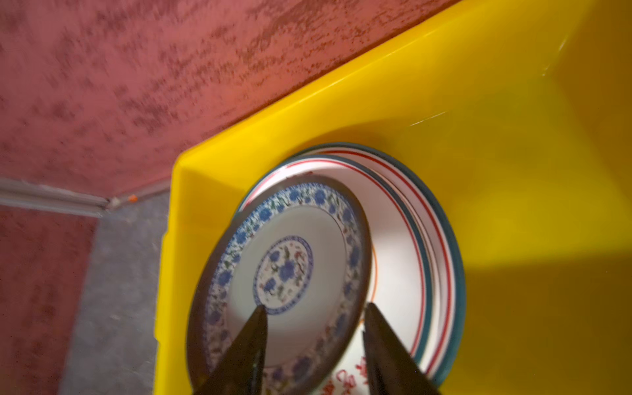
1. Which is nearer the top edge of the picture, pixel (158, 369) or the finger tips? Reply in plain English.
The finger tips are closer to the top edge than pixel (158, 369).
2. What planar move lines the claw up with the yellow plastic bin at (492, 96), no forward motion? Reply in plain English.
That's 159 millimetres right and 72 millimetres up.
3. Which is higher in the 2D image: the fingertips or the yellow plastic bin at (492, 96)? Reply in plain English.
In the 2D image, the yellow plastic bin at (492, 96) appears higher than the fingertips.
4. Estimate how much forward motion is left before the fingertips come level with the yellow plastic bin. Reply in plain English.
150 millimetres in the pointing direction.
